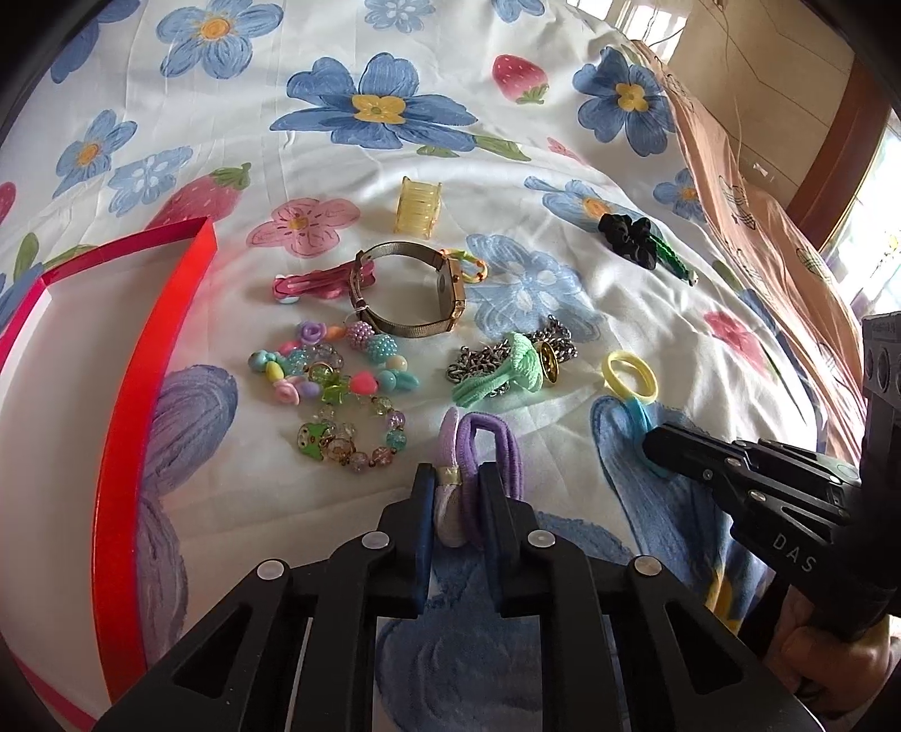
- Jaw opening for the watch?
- approximately 2.3 inches
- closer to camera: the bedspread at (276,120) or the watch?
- the watch
